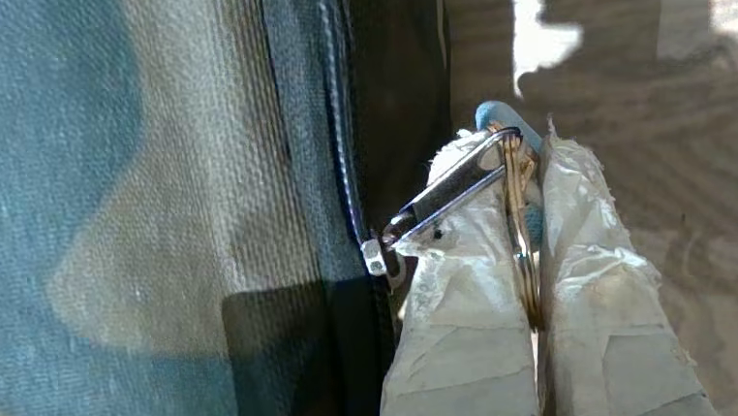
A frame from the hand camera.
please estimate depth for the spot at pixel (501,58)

about 25 centimetres

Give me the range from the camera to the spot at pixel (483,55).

about 25 centimetres

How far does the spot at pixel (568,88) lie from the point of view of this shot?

about 25 centimetres

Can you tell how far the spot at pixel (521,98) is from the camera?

about 25 centimetres

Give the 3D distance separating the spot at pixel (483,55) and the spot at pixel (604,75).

about 5 centimetres

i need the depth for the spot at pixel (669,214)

about 25 centimetres

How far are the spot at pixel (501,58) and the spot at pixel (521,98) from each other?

about 2 centimetres

